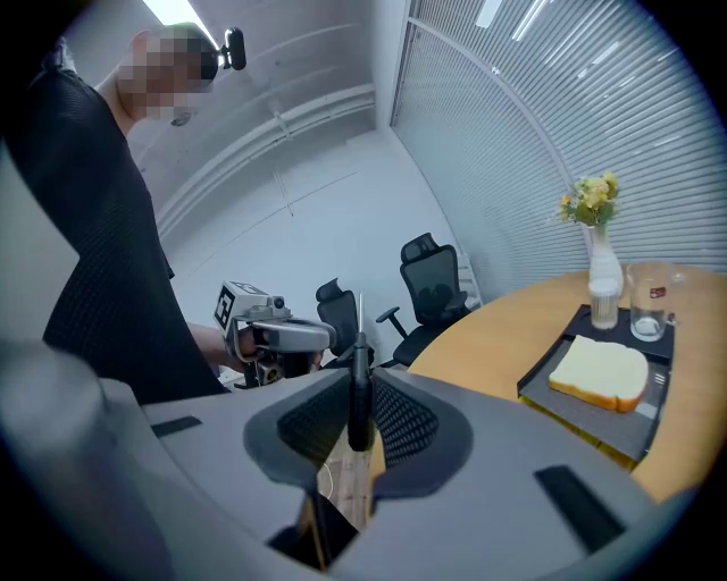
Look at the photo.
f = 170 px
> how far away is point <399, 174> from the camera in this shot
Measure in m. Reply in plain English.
Looks like 1.68 metres.
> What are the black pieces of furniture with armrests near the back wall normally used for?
Sitting at a desk or table.
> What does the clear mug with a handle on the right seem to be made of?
It seems to be made of clear glass or clear plastic.
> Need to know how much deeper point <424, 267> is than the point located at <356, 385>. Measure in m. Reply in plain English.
About 1.23 metres.
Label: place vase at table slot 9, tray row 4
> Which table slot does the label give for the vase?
The label gives table slot 9 for the vase.
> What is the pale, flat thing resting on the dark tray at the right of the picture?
It looks like a thick slice of white bread.
